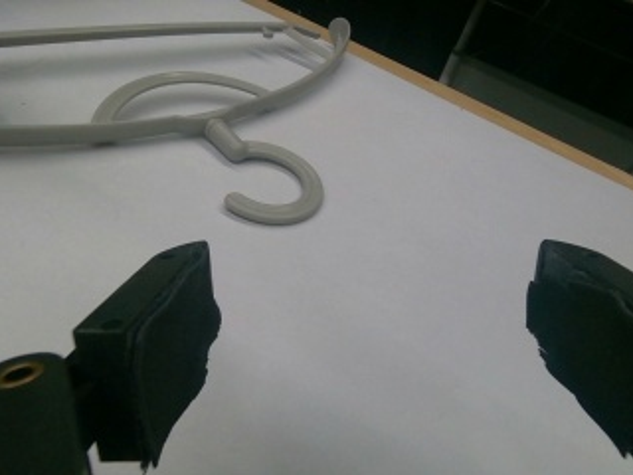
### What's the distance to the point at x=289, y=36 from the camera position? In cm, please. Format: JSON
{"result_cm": 41.6}

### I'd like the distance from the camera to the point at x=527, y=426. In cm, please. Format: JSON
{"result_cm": 17.2}

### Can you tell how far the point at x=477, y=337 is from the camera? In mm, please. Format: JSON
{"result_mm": 200}

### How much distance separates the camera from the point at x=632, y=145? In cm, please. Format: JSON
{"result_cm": 140.2}

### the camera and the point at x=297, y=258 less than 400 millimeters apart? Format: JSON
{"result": true}

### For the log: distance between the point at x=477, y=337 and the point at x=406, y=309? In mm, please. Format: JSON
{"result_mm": 36}

